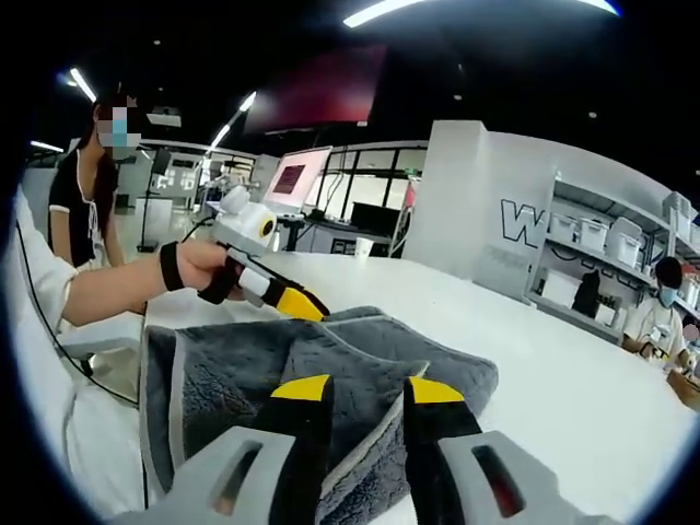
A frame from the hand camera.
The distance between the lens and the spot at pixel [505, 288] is 2.1 m.
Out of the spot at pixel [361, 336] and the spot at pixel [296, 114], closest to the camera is the spot at pixel [361, 336].
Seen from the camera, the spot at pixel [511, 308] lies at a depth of 0.7 m.
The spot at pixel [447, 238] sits 2.6 m from the camera.
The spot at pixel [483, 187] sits 2.3 m from the camera.
